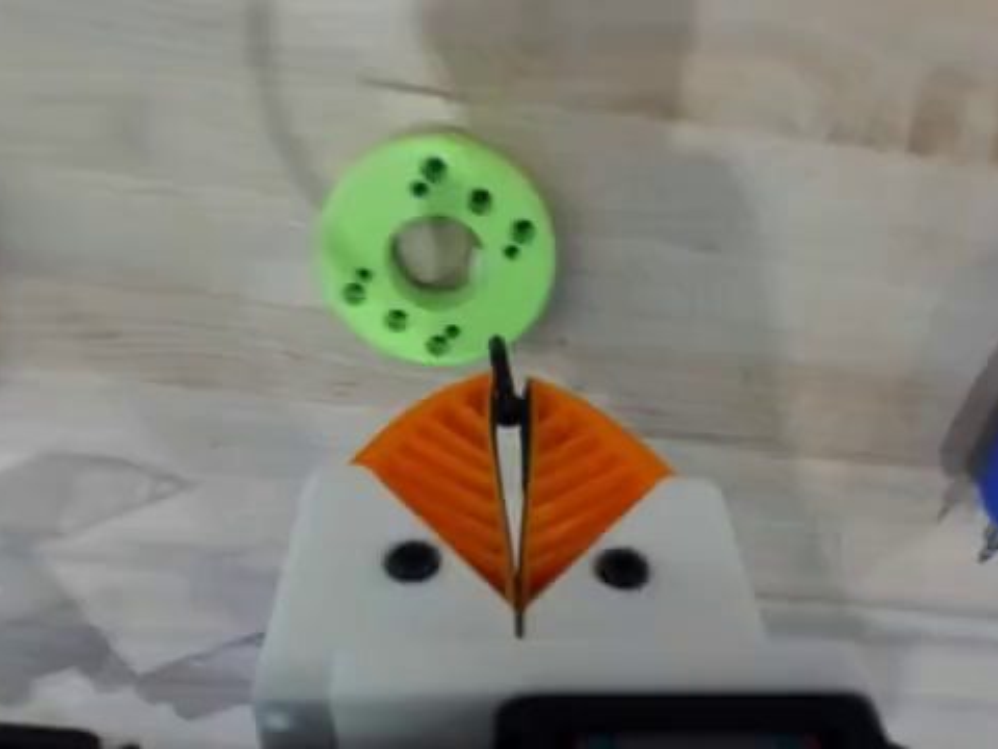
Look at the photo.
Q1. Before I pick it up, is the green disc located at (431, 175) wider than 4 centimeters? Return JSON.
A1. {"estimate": true}

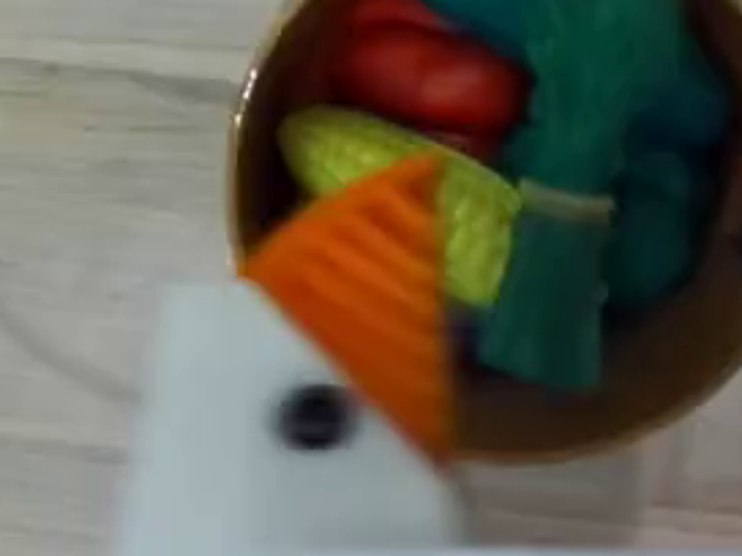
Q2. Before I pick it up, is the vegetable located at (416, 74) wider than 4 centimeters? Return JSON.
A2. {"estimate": false}

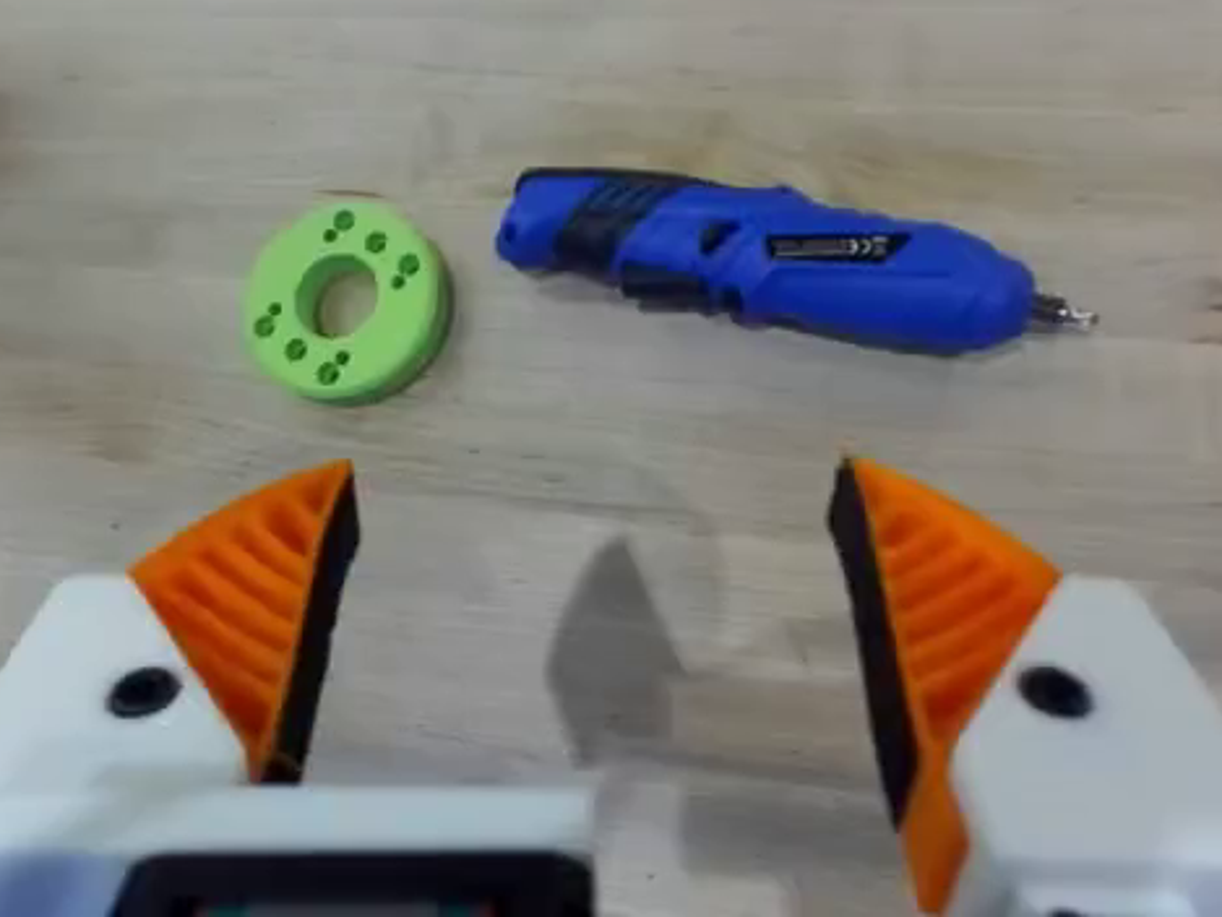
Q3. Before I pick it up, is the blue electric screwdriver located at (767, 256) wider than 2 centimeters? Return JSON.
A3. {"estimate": true}

